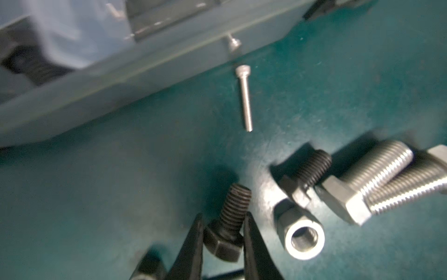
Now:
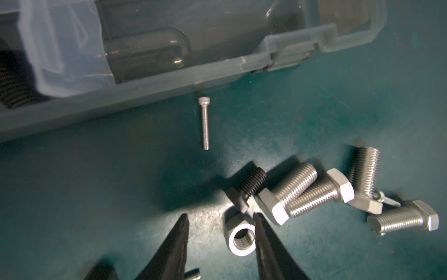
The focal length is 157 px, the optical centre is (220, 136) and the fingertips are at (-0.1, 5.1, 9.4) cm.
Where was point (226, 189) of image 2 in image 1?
[278, 178]
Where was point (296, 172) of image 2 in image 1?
[378, 153]
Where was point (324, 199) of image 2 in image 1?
[428, 190]
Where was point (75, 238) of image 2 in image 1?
[123, 228]
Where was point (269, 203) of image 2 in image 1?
[340, 195]
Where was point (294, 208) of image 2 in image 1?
[377, 202]
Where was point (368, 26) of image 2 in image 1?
out of view
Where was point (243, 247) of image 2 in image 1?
[304, 248]
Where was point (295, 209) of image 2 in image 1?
[378, 203]
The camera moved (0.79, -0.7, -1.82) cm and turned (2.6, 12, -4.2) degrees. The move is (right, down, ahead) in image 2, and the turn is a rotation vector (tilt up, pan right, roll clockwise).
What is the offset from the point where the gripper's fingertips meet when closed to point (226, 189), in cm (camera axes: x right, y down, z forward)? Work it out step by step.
In image 1: (278, 178)
Lens distortion: small
With the camera's turn undone = (278, 178) rotated by (-2.6, -12, 4.2) degrees = (240, 186)
Shift in x = 240 − 226 = 14 px
Pixels from centre = 240 − 220 = 20 px
Depth = (focal length × move right − pixels from centre × move ahead) ÷ shift = (157 × 0.79 − 20 × (-1.82)) ÷ 14 = (124.03 − (-36.4)) ÷ 14 = 160.43 ÷ 14 = 11.5 cm
Right of the camera ≈ 0.4 cm
Down from the camera ≈ 3.6 cm
From the fingertips = (right, down, depth) − fingertips = (0.4, 3.6, 11.5) − (-0.1, 5.1, 9.4) = (0.5, -1.5, 2.1) cm
Between the fingers? no
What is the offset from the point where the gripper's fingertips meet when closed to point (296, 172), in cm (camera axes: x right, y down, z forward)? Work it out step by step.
In image 1: (378, 153)
Lens distortion: small
With the camera's turn undone = (378, 153) rotated by (-2.6, -12, 4.2) degrees = (322, 166)
Shift in x = 322 − 296 = 26 px
Pixels from centre = 322 − 220 = 102 px
Depth = (focal length × move right − pixels from centre × move ahead) ÷ shift = (157 × 0.79 − 102 × (-1.82)) ÷ 26 = (124.03 − (-185.64)) ÷ 26 = 309.67 ÷ 26 = 11.9 cm
Right of the camera = (x − centre x) × depth ÷ focal length = (296 − 220) × 11.9 ÷ 157 = 5.8 cm
Down from the camera = (y − centre y) × depth ÷ focal length = (172 − 136) × 11.9 ÷ 157 = 2.7 cm
From the fingertips = (right, down, depth) − fingertips = (5.8, 2.7, 11.9) − (-0.1, 5.1, 9.4) = (5.9, -2.4, 2.5) cm
Between the fingers? no
